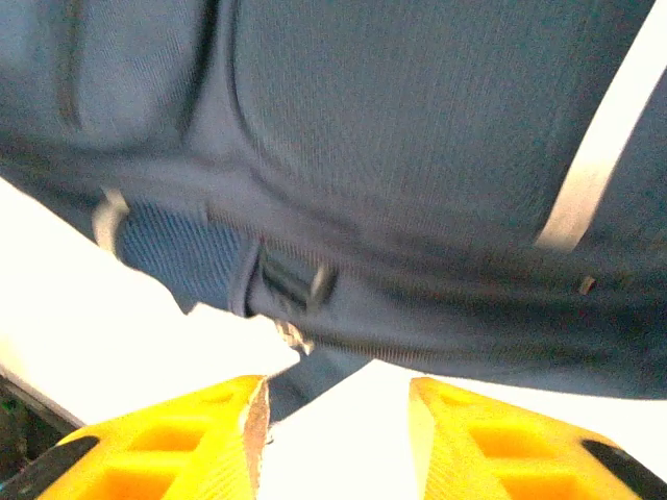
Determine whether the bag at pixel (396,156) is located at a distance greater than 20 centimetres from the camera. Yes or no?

no

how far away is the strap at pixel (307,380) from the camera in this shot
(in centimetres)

~21.9 centimetres

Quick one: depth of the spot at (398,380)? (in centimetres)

~20.2 centimetres

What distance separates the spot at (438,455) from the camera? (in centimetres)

~7.1 centimetres

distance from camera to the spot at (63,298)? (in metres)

~0.313 metres

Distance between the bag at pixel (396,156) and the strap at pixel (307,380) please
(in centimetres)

~14.3 centimetres

